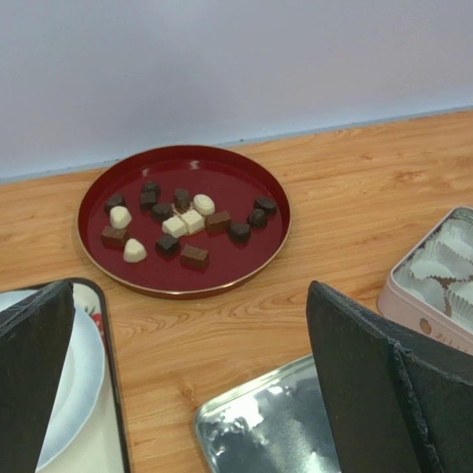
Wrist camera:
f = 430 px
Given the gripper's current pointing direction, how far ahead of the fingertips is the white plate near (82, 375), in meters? About 0.086 meters.
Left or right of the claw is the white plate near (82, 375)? Left.
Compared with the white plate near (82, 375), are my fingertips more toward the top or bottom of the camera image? Top.
